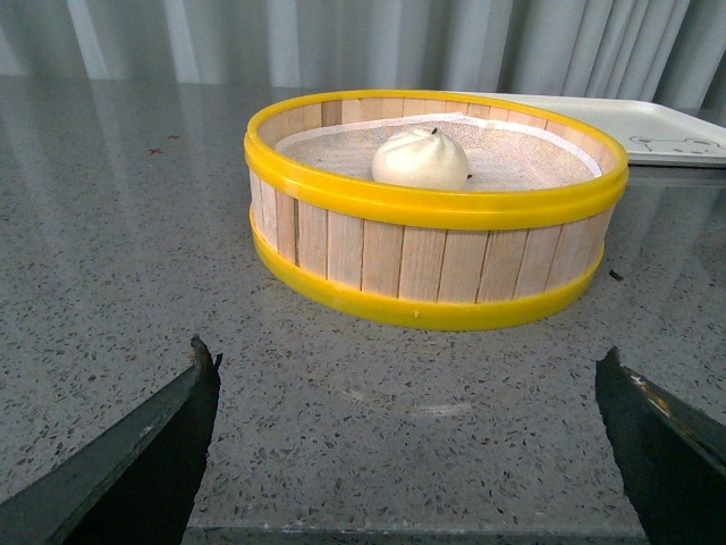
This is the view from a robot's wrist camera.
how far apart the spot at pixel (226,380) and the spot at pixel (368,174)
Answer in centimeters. 17.7 cm.
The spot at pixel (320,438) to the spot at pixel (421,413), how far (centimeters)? 3.9 cm.
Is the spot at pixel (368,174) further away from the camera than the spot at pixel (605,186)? Yes.
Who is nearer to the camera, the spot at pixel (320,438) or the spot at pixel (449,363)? The spot at pixel (320,438).
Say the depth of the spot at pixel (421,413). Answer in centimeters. 16.9 cm.
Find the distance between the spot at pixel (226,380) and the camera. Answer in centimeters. 17.9 cm.
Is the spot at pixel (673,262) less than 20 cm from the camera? No.
